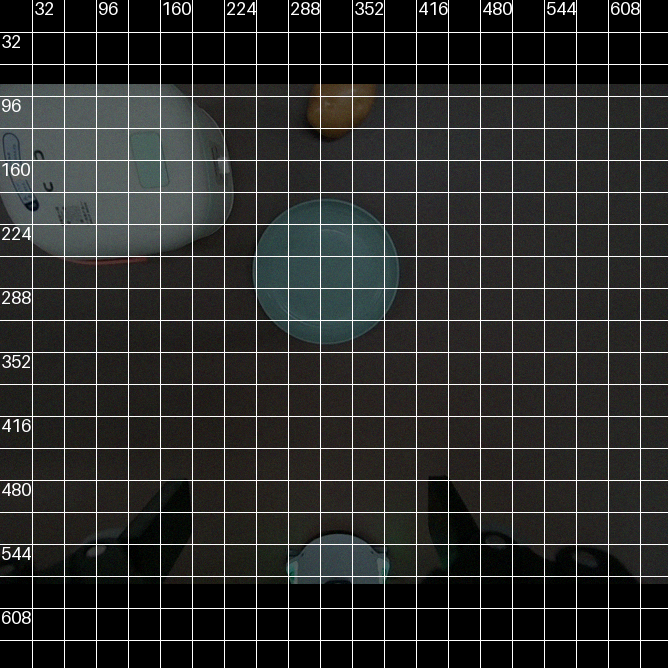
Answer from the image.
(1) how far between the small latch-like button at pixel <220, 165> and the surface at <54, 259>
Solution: Approx. 11.9 in.
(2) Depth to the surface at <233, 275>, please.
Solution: Approx. 22.1 in.
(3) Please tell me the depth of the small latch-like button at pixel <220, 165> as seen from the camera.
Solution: Approx. 17.0 in.
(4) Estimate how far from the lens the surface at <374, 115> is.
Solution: Approx. 19.8 in.
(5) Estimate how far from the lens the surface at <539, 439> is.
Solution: Approx. 25.7 in.
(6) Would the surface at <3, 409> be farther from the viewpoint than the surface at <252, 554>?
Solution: No.
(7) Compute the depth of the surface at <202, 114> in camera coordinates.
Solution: Approx. 16.1 in.
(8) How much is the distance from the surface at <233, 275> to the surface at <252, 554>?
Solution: Approx. 19.9 in.
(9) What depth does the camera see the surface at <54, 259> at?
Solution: Approx. 21.7 in.
